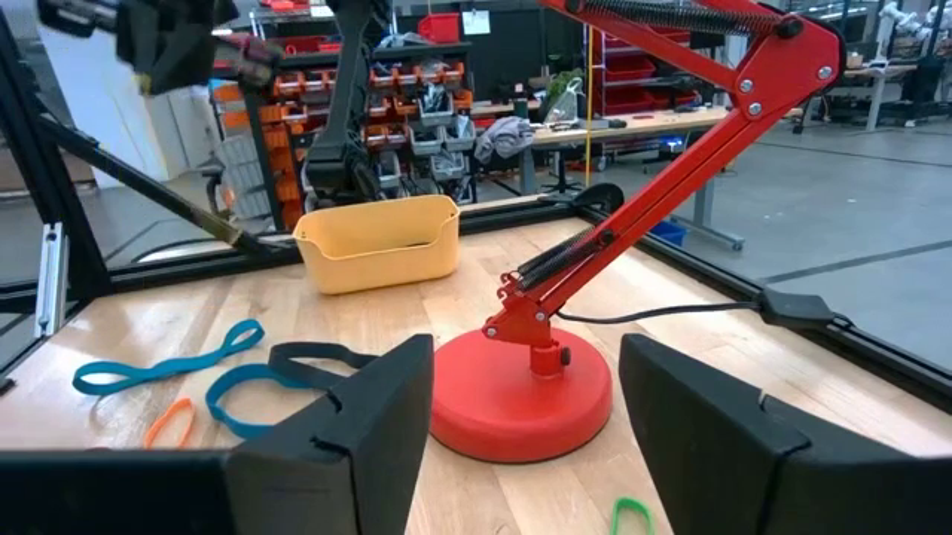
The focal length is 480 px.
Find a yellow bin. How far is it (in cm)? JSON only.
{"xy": [348, 232], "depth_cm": 68.0}
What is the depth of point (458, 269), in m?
0.64
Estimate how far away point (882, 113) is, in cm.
511.0
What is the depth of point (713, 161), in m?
0.25
